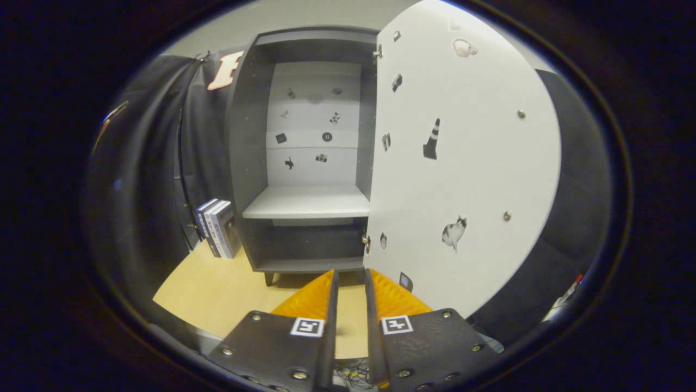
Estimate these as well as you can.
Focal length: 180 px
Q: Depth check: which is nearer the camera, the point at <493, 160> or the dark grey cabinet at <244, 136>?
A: The point at <493, 160>
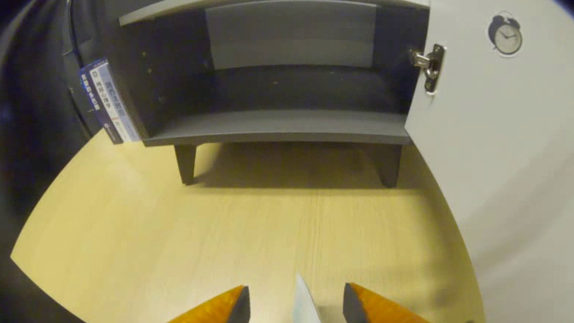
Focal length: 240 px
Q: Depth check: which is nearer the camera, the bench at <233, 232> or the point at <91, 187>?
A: The bench at <233, 232>
